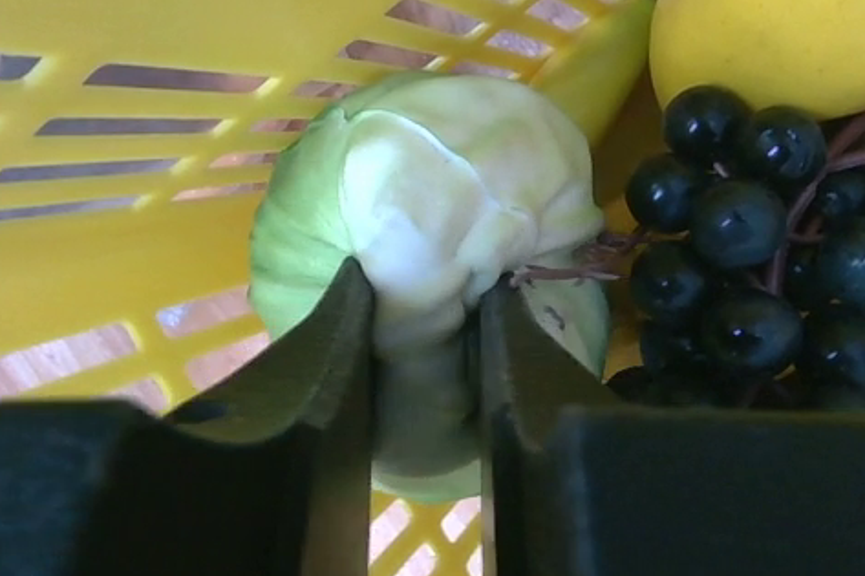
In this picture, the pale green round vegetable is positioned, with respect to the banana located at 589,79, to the left.
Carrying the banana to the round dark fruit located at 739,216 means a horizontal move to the right in the frame.
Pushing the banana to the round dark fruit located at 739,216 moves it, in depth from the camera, closer
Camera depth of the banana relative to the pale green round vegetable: farther.
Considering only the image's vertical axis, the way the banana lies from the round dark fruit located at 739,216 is up.
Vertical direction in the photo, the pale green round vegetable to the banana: up.
